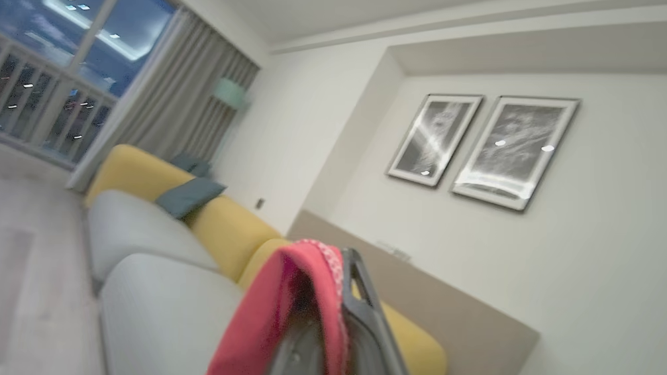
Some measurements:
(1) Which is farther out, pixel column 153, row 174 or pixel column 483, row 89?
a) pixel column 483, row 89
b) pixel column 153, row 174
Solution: b
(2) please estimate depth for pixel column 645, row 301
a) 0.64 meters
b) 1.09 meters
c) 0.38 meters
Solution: b
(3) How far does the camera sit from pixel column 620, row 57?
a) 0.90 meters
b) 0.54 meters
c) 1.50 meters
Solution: c
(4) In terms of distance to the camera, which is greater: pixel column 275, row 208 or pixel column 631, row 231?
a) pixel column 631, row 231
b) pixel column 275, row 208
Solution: b
